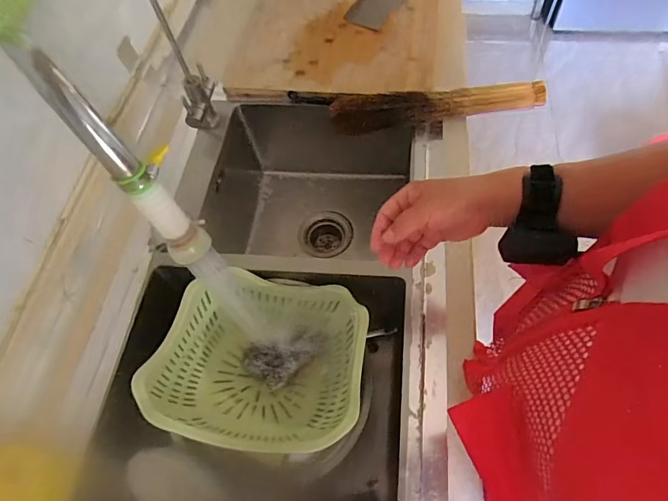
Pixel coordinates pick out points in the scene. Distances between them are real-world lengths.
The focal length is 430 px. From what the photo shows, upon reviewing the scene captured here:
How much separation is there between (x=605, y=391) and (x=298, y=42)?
82.8 cm

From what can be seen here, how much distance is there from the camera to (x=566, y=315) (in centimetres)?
33.2

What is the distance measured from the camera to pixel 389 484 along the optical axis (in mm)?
648

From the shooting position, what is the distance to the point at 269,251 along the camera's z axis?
2.865 feet

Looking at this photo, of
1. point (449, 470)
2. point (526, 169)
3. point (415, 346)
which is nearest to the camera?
point (526, 169)

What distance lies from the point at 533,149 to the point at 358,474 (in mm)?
1747

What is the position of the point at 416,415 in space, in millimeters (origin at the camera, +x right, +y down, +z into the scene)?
(101, 201, 514)

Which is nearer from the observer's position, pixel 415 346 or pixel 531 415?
pixel 531 415

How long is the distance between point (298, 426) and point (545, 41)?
7.692 ft

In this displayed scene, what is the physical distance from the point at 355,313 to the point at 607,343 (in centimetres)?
36.7

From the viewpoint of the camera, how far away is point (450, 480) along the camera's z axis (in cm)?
47.6

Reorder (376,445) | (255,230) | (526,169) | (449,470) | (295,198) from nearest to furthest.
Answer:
(526,169) → (449,470) → (376,445) → (255,230) → (295,198)

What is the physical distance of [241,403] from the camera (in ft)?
1.833

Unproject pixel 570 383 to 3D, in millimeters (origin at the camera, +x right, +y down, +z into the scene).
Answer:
(163, 91, 281)

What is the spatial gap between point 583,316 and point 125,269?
0.626 metres

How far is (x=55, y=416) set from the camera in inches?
23.41

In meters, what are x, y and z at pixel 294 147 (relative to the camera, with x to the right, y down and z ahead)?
(-0.081, -0.219, 0.929)

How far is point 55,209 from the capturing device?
63.2cm

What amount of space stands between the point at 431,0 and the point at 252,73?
0.425 meters

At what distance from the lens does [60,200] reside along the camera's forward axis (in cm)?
63.4

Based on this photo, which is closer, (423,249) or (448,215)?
(448,215)

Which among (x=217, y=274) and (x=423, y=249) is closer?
(x=423, y=249)

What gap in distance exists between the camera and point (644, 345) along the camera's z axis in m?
0.237
